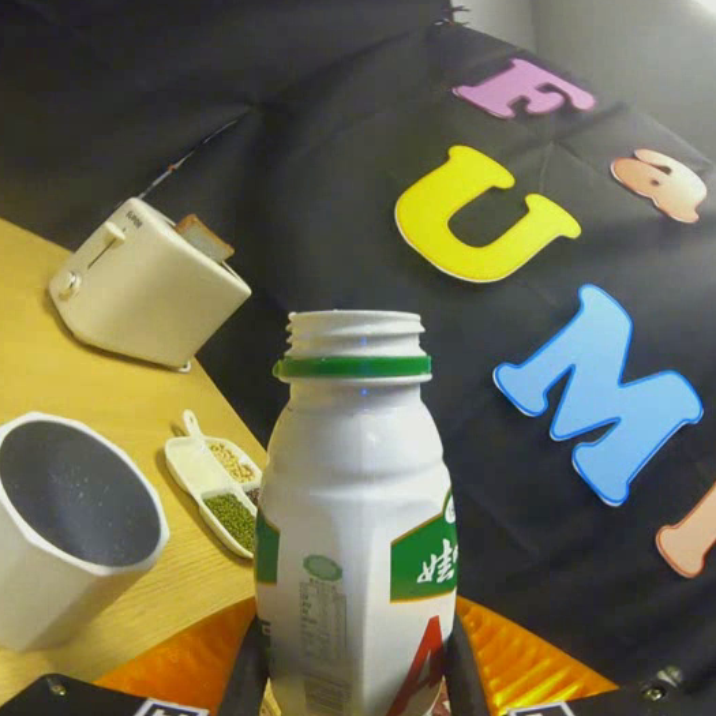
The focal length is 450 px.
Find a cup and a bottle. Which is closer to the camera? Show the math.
Cup: at (59, 514), depth ≈ 16.6 cm
Bottle: at (356, 518), depth ≈ 9.3 cm
Comparison: 9.3 < 16.6
Answer: bottle
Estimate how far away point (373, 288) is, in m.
0.808
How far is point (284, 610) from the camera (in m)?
0.103
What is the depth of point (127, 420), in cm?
40.8
